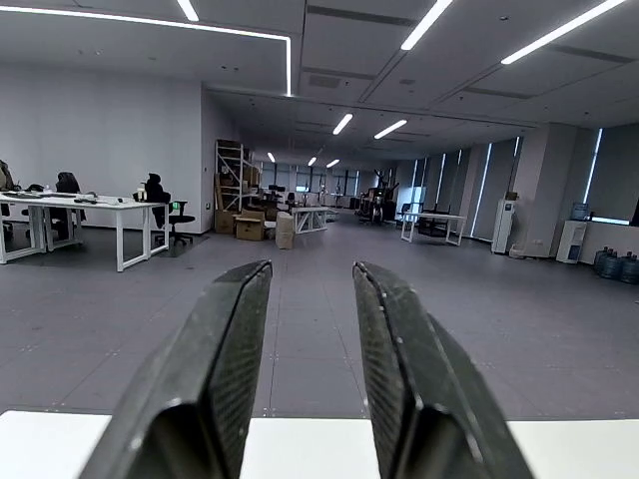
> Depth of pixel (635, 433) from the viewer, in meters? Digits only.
0.481
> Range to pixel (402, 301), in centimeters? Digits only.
7.0
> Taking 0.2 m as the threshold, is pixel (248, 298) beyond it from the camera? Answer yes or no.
No
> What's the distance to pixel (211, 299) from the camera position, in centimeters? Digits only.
7.0
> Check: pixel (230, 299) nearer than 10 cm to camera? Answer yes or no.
Yes
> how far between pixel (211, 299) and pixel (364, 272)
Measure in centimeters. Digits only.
3.9
